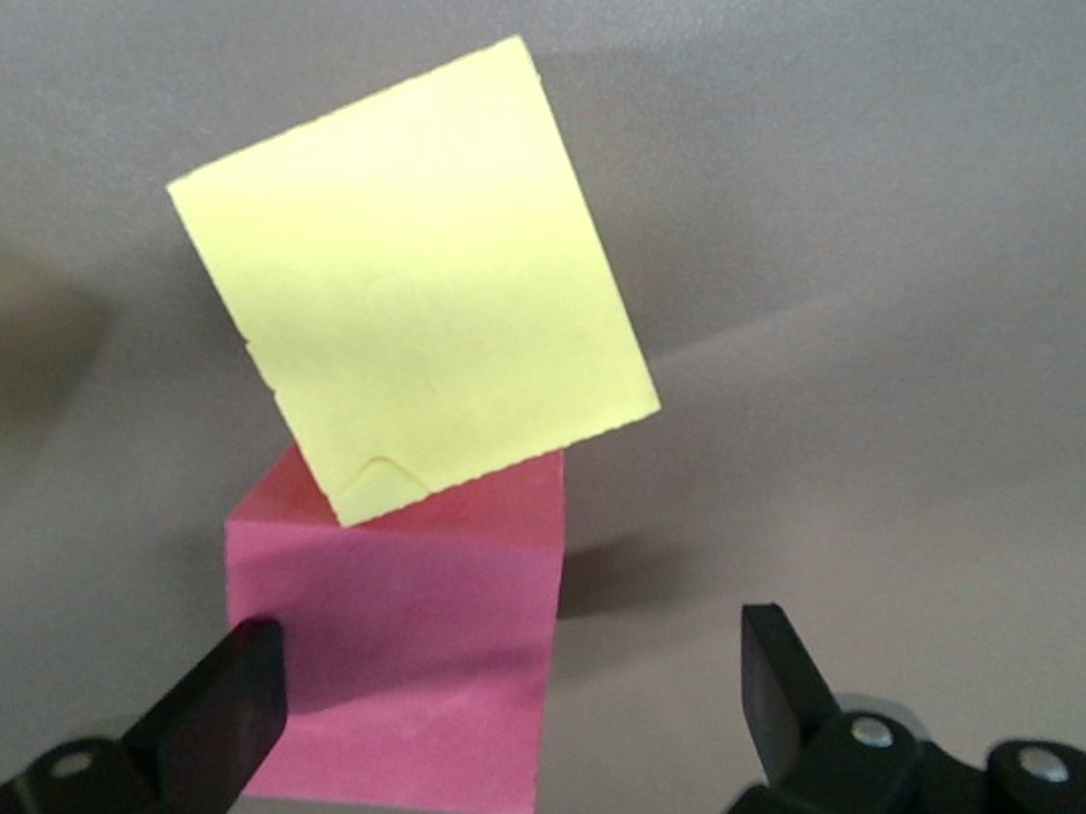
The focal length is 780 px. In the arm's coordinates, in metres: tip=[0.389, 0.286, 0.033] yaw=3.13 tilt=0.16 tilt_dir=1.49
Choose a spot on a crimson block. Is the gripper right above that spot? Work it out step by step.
Crimson block: at (400, 643)
Where the gripper would land: (514, 617)
Offset right in the picture ≈ -0.020 m
Offset up in the picture ≈ 0.009 m, ignoring height (the point only appears below the landing spot because of the viewpoint)
Picture right, in the arm's axes = (cos(yaw), sin(yaw)) = (cos(3.13), sin(3.13)) = (-1.000, 0.012)
Picture up, in the arm's axes = (-sin(yaw), cos(yaw)) = (-0.012, -1.000)
Move = offset right × picture right + offset up × picture up = -0.020 × (-1.000, 0.012) + 0.009 × (-0.012, -1.000) = (0.020, -0.009) m
New position = tip + move = (0.389, 0.286) + (0.020, -0.009) = (0.409, 0.277) m
Length of the move = √(0.020² + (-0.009)²) = 0.022 m
Lined up (within 0.02 m)? 0.022 ≥ 0.02, so no
